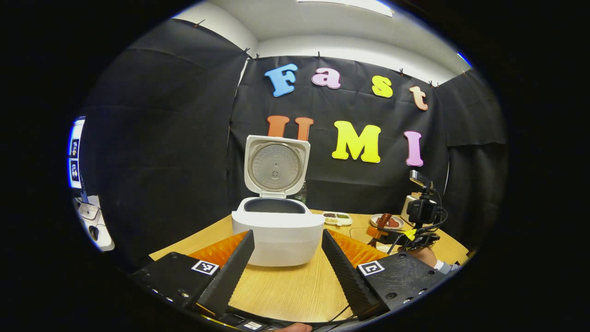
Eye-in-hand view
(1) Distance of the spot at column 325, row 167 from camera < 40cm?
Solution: no
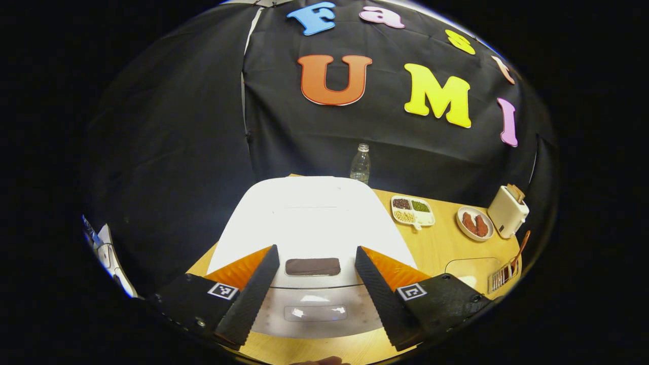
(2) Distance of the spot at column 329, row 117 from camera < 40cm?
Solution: no
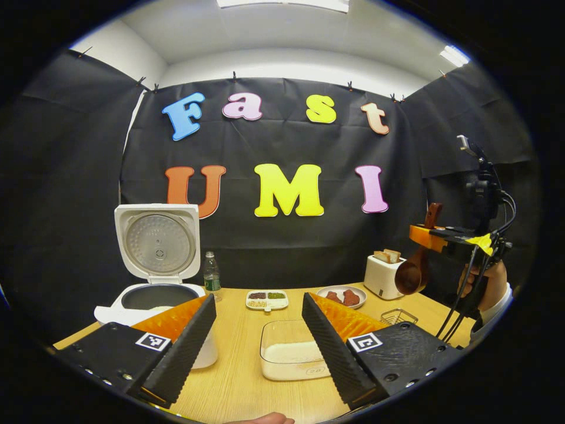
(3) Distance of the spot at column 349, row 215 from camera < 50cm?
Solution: no
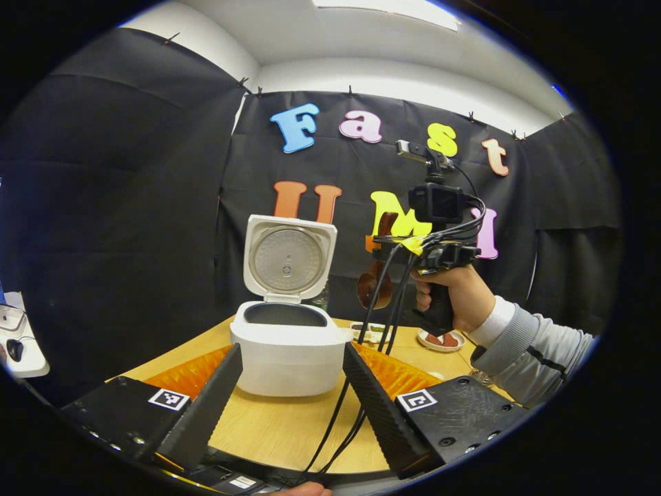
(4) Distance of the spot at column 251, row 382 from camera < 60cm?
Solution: yes
